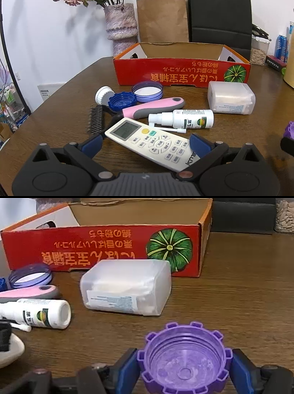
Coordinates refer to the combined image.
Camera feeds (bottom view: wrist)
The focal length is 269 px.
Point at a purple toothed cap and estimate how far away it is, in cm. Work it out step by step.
Pixel: (183, 364)
Endpoints: (139, 364), (230, 363)
Span in the image = √((230 - 139)² + (364 - 363)²) = 91 px
Physical span ≈ 4.6 cm
Depth = focal length · physical span / span in the image = 269 · 4.6 / 91 = 13.6 cm
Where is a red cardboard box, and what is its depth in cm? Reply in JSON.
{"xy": [98, 250], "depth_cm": 35.3}
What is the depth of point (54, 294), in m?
0.293
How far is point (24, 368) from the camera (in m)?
0.198
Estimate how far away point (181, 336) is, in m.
0.151
